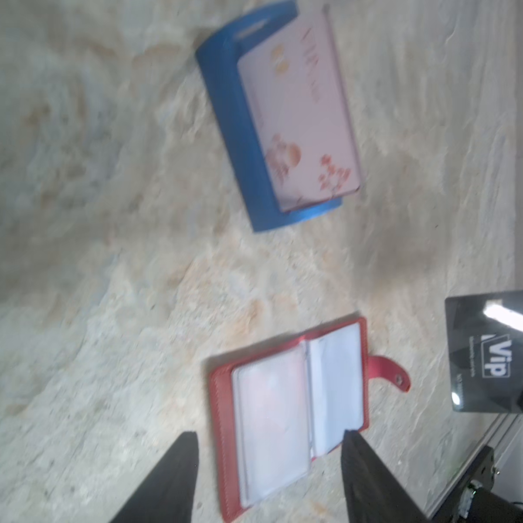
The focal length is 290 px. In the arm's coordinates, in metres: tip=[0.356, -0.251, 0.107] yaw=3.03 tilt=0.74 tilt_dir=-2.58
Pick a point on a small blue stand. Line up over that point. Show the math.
Small blue stand: pixel (219, 53)
Going straight down, the gripper lands at: (172, 364)
Gap right in the picture ≈ 0.021 m
Gap up in the picture ≈ 0.164 m
Picture right, in the arm's axes = (cos(yaw), sin(yaw)) = (cos(3.03), sin(3.03)) = (-0.994, 0.111)
Picture up, in the arm's axes = (-sin(yaw), cos(yaw)) = (-0.111, -0.994)
Move = gap right * picture right + gap up * picture up = 0.021 * (-0.994, 0.111) + 0.164 * (-0.111, -0.994) = (-0.039, -0.161) m
Target = tip + move = (0.356, -0.251) + (-0.039, -0.161) = (0.317, -0.412) m
Length of the move = sqrt((-0.039)^2 + (-0.161)^2) = 0.166 m
Already lined up (within 0.02 m)? 0.166 >= 0.02, so no
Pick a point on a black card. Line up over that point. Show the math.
Black card: pixel (498, 324)
Going straight down, the gripper lands at: (172, 364)
Gap right in the picture ≈ 0.191 m
Gap up in the picture ≈ 0.016 m
Picture right, in the arm's axes = (cos(yaw), sin(yaw)) = (cos(3.03), sin(3.03)) = (-0.994, 0.111)
Picture up, in the arm's axes = (-sin(yaw), cos(yaw)) = (-0.111, -0.994)
Move = gap right * picture right + gap up * picture up = 0.191 * (-0.994, 0.111) + 0.016 * (-0.111, -0.994) = (-0.192, 0.005) m
Target = tip + move = (0.356, -0.251) + (-0.192, 0.005) = (0.164, -0.246) m
Length of the move = sqrt((-0.192)^2 + 0.005^2) = 0.192 m
Already lined up (within 0.02 m)? 0.192 >= 0.02, so no
